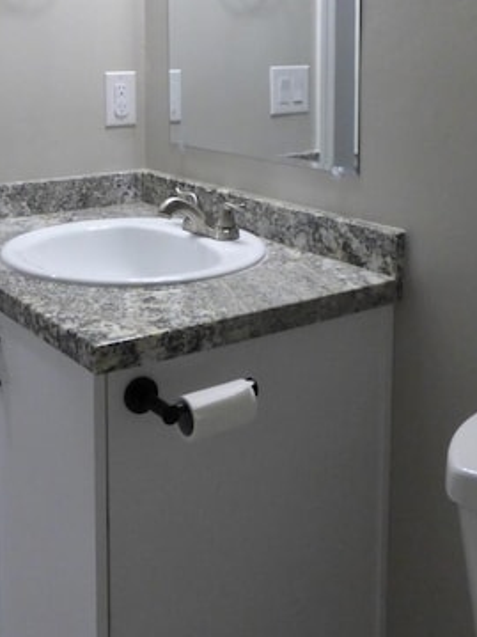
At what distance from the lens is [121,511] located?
1187mm

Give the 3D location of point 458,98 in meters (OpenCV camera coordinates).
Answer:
(0.31, -0.31, 1.21)

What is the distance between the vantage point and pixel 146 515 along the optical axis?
1.21 meters

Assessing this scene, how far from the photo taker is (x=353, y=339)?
1.35 meters

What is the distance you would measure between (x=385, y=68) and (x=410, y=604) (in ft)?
2.73

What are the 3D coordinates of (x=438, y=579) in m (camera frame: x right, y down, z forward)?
(0.30, 0.38, 1.43)

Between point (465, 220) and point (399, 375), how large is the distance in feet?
0.94

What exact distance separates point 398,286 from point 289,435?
0.27 metres

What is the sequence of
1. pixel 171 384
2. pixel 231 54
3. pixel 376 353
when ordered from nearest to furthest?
1. pixel 171 384
2. pixel 376 353
3. pixel 231 54

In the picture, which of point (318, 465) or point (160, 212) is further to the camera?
point (160, 212)

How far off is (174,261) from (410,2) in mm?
644

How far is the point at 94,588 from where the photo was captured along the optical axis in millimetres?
1200

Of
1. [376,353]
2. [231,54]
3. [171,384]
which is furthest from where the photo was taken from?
[231,54]

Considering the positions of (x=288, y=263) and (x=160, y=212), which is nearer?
(x=288, y=263)

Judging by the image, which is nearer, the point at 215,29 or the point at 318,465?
the point at 318,465

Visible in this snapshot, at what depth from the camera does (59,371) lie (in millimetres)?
1189

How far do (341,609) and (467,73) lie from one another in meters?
0.84

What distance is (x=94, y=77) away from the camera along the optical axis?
1.82m

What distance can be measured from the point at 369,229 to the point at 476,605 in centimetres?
54

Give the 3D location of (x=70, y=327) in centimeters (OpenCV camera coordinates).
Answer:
(-21, 1, 113)

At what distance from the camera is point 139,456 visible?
1179 mm

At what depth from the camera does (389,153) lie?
1.34m

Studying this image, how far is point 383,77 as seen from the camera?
51.7 inches
